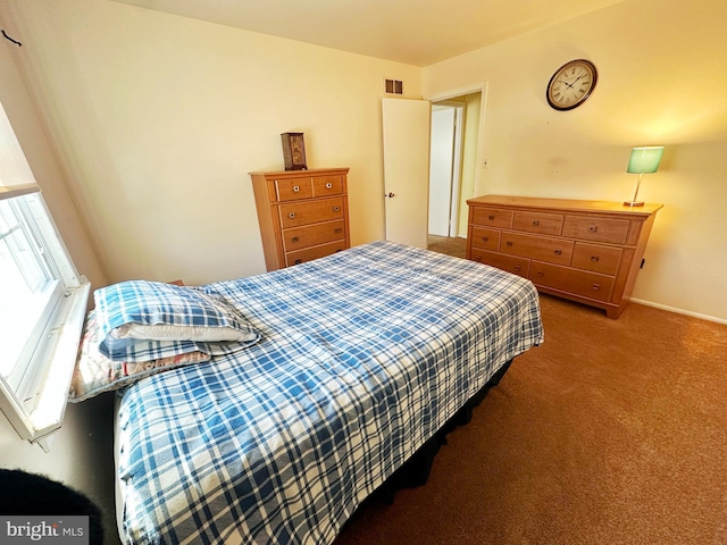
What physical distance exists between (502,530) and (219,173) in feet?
9.95

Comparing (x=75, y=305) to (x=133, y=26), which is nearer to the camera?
(x=75, y=305)

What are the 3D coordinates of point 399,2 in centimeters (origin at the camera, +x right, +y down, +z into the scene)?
(26, -198, 214)

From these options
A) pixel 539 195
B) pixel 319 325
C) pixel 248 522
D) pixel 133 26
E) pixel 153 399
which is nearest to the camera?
pixel 248 522

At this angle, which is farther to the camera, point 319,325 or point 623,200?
point 623,200

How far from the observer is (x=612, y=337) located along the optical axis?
2229 mm

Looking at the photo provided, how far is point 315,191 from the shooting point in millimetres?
2760

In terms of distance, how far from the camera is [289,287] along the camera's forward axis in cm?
170

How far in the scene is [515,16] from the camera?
244 centimetres

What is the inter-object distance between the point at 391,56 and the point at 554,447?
3.81 metres

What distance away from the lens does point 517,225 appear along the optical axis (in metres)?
2.80

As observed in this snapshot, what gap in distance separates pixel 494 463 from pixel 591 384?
921mm

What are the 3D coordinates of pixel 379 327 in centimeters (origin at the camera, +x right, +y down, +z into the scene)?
(7, 23, 123)

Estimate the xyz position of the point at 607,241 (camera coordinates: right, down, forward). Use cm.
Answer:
(195, -25, 234)

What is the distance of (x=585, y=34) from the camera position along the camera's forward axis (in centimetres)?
248

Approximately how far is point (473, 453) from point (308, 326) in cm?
103

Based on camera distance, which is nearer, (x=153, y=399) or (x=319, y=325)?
(x=153, y=399)

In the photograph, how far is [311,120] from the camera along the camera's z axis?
119 inches

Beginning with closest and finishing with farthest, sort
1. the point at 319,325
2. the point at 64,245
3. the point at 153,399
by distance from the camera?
the point at 153,399 < the point at 319,325 < the point at 64,245

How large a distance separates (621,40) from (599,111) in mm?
502

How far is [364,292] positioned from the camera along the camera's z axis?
1.59 meters

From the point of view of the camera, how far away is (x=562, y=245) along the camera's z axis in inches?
102

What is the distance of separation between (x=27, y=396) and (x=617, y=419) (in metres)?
2.44
